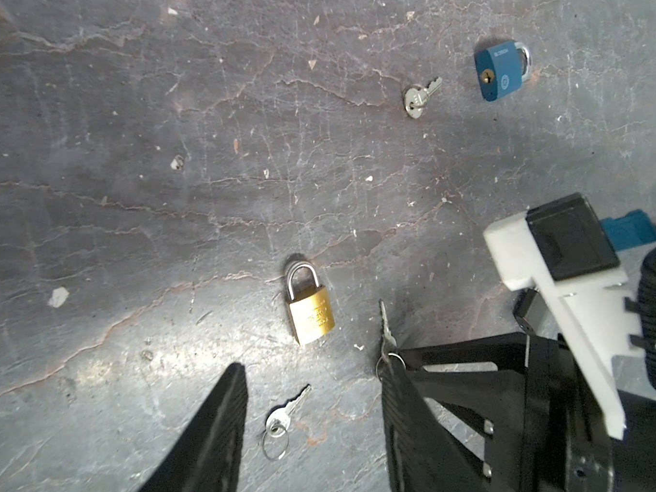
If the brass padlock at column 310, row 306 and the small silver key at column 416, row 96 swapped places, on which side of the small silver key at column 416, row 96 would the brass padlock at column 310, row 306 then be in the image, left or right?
Right

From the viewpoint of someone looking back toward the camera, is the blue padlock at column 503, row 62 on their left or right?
Left

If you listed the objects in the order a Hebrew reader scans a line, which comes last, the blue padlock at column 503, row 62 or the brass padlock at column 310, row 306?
The brass padlock

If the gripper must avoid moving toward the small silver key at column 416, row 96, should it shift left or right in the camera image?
Left

